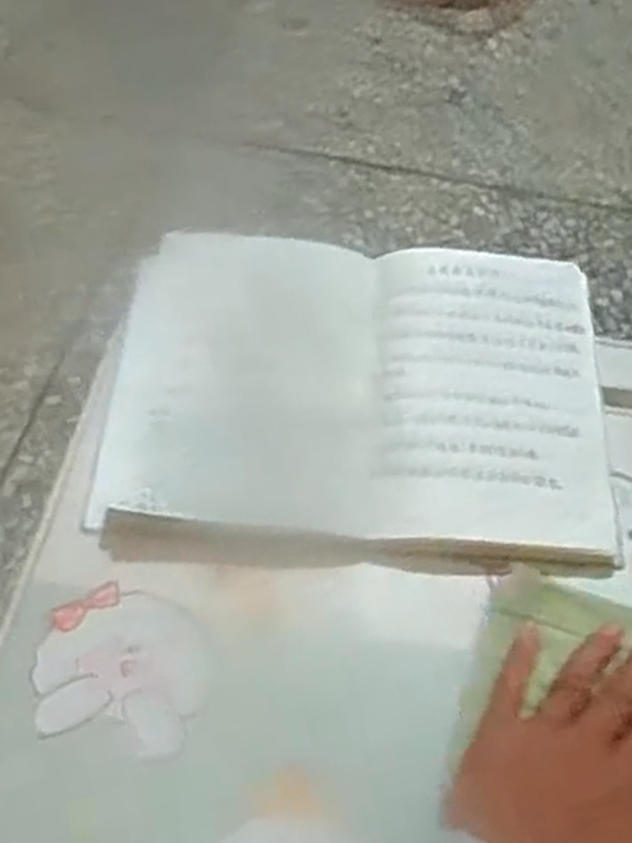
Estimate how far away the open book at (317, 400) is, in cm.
56.6
